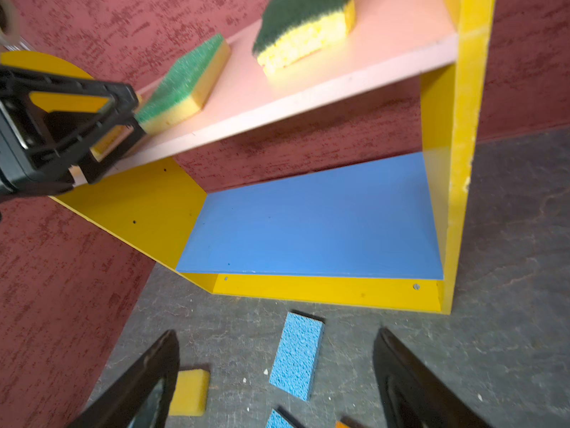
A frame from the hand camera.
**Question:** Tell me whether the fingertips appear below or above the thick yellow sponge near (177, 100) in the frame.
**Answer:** Below.

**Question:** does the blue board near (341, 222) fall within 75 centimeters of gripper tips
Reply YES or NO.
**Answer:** YES.

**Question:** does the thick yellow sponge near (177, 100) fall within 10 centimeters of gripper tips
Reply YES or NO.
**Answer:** NO.

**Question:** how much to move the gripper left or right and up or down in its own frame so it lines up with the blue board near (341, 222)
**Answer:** Right: 11.8 centimeters / down: 10.8 centimeters.

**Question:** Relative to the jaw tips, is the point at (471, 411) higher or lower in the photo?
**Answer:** Lower.

